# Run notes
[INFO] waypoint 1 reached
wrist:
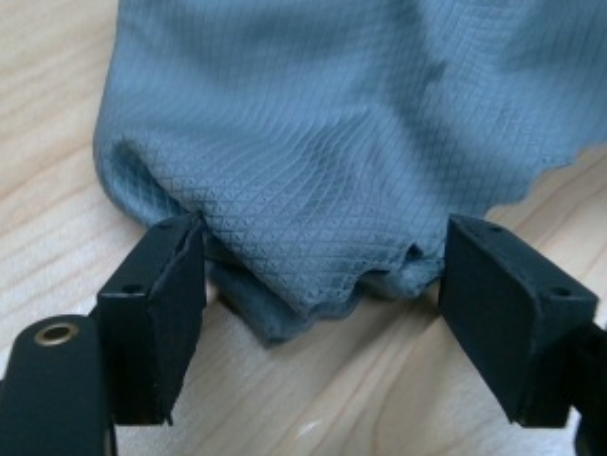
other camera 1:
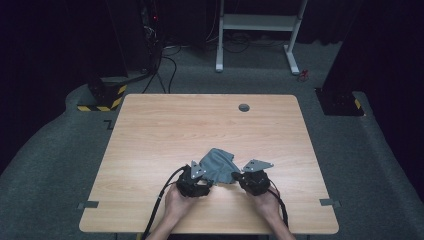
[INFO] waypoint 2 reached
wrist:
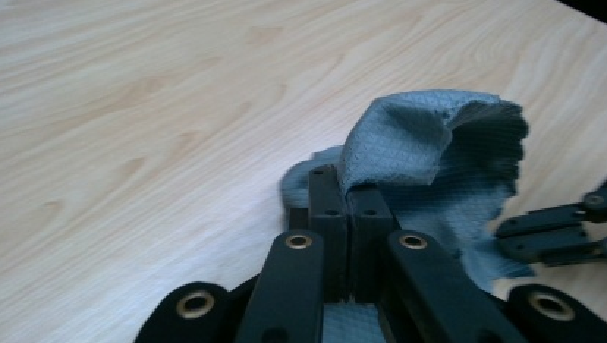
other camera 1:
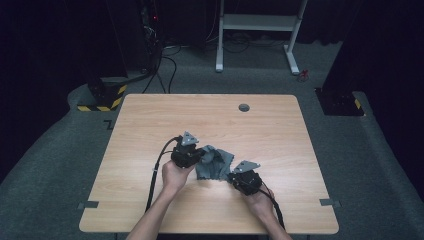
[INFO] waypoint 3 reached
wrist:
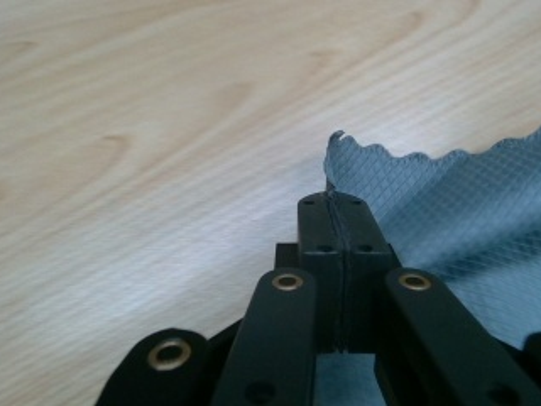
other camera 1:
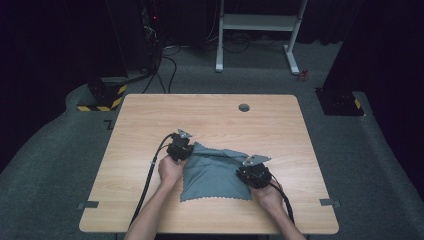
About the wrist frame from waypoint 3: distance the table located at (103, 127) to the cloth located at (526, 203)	14.1 centimetres.
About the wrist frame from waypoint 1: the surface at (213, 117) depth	11.1 centimetres.
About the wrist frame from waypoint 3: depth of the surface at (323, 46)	15.1 centimetres.
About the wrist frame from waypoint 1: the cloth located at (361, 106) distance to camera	11.3 centimetres.
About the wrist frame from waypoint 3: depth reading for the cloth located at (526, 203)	9.7 centimetres.
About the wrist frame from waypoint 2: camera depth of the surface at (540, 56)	30.0 centimetres.
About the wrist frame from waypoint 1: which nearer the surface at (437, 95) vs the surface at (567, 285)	The surface at (567, 285).
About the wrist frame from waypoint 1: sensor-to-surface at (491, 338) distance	7.7 centimetres.
